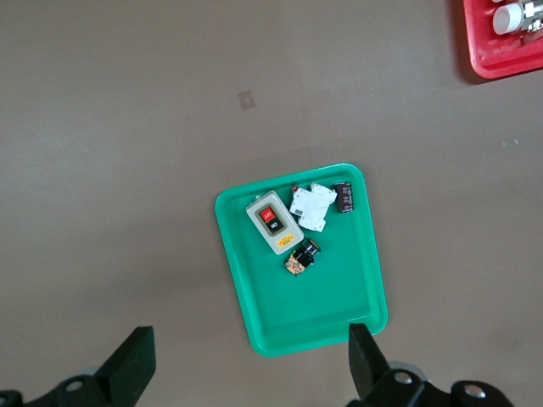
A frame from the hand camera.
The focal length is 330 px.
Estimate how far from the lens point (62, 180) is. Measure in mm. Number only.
584
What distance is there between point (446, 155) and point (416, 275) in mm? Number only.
232
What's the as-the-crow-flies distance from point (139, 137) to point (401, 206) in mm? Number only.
485
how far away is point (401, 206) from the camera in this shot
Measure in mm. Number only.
602
